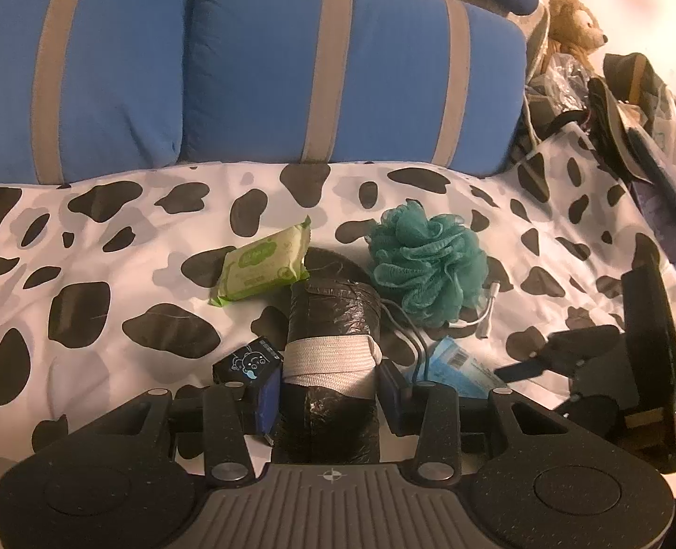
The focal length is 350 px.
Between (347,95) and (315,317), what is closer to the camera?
(315,317)

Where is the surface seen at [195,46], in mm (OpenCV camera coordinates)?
(-183, -301, 358)

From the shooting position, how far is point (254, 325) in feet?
0.963

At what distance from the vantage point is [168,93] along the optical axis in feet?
1.230

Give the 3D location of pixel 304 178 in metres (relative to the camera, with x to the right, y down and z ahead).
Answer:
(-0.046, -0.133, 0.469)

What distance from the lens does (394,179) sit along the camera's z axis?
499 mm

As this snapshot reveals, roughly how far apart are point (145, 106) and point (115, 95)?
4.6cm

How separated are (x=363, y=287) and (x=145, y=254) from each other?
0.244m

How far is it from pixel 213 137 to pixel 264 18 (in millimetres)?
180

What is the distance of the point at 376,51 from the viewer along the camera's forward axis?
16.60 inches

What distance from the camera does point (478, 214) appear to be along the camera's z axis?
1.544 feet

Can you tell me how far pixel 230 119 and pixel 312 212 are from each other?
0.173 metres

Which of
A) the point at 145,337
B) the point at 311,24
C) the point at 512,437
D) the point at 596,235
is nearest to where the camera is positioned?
the point at 512,437

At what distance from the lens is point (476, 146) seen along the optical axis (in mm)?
560

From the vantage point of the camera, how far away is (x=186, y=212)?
0.360 metres

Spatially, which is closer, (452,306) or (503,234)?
(452,306)

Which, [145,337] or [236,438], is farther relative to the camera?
[145,337]

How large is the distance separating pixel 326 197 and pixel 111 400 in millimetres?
353

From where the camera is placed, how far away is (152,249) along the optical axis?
1.015 ft

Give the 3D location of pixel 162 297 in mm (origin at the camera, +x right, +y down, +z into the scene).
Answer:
(-156, 19, 281)

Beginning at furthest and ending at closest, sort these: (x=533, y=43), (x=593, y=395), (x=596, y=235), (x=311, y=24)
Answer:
(x=533, y=43)
(x=596, y=235)
(x=311, y=24)
(x=593, y=395)

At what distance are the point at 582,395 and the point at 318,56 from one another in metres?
0.477

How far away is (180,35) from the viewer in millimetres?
351
